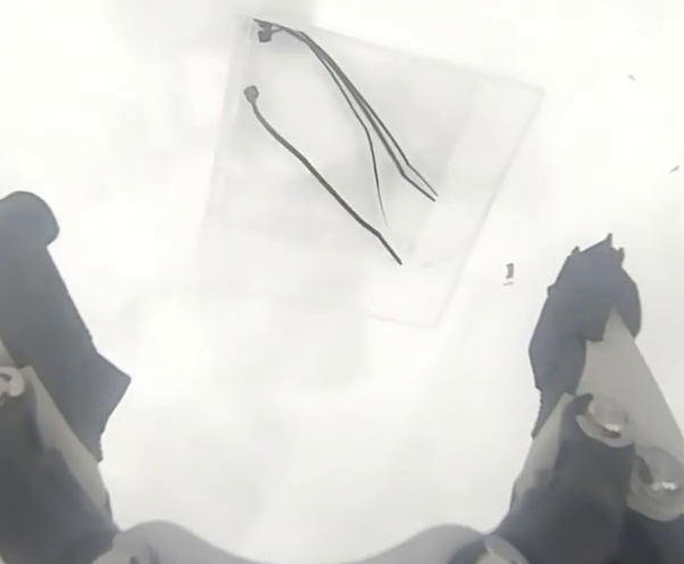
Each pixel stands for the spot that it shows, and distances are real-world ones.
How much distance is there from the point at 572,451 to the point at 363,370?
7.08 inches

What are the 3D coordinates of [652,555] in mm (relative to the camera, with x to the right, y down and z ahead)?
(46, 41, 85)

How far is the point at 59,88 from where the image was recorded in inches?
6.85

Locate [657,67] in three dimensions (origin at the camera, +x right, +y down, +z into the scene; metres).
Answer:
(0.118, -0.082, 0.193)

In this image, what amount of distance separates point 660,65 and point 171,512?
326mm

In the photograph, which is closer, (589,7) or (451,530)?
(451,530)

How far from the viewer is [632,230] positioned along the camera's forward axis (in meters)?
0.231

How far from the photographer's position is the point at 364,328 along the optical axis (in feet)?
0.808

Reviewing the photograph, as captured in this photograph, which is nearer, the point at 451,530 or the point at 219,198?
the point at 451,530

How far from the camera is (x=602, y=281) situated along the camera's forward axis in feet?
0.361

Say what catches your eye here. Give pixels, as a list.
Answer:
- black zip ties (318,179)
- clear sheet (475,114)

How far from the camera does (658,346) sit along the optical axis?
0.270 metres

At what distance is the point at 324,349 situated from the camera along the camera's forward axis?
251mm

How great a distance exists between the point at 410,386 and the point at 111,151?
0.592 feet

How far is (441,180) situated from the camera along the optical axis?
209 millimetres

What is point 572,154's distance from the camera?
0.209m

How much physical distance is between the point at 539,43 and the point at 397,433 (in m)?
0.201

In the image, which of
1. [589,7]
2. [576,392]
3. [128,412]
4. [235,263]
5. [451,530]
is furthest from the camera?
[128,412]
